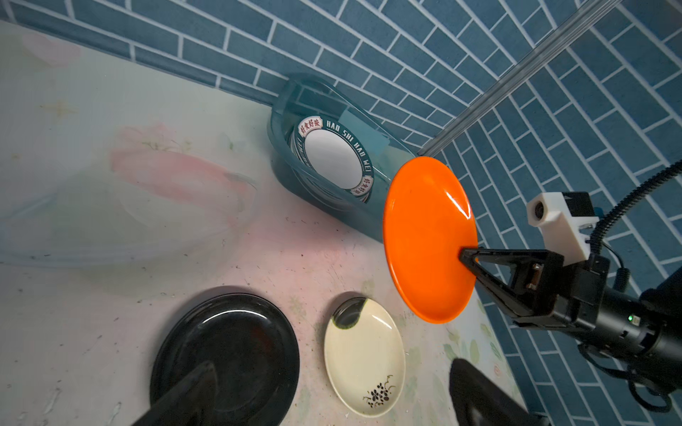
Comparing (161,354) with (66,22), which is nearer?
(161,354)

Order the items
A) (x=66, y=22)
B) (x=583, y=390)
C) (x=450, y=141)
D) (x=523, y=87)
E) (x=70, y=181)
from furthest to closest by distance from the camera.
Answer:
(x=450, y=141), (x=523, y=87), (x=583, y=390), (x=66, y=22), (x=70, y=181)

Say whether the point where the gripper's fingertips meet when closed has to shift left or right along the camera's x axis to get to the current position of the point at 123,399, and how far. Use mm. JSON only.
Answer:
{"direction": "left", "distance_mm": 191}

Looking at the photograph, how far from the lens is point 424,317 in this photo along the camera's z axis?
0.207 m

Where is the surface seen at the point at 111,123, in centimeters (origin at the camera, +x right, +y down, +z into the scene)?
(-28.7, -13.4, 31.2)

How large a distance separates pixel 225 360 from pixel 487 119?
0.823 meters

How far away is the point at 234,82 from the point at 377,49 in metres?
0.286

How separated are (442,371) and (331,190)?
378 millimetres

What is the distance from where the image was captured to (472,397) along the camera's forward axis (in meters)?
0.077

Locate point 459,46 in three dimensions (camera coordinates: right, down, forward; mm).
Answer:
(274, -375, 513)

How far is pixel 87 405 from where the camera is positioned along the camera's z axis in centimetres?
20.6

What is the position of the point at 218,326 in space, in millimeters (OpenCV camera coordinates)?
(-129, 99, 273)

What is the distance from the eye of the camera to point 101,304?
0.237 metres

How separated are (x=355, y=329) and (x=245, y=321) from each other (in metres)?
0.172

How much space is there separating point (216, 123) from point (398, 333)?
1.479ft

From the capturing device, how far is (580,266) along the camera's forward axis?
0.671 ft

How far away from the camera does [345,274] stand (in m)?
0.415

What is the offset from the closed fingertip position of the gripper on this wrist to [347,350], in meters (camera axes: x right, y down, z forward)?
(0.024, 0.113, 0.262)

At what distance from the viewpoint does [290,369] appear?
29.1 cm

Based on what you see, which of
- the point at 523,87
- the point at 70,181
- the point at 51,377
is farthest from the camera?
the point at 523,87

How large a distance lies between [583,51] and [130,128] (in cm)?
88.1

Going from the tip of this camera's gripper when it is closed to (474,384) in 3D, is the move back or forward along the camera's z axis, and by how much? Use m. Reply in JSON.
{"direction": "back", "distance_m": 0.017}

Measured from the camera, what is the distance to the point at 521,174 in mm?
613

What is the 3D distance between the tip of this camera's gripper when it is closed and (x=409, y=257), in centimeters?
15.3

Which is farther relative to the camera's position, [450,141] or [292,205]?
[450,141]

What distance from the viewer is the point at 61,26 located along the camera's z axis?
33.0 cm

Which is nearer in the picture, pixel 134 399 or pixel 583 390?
pixel 134 399
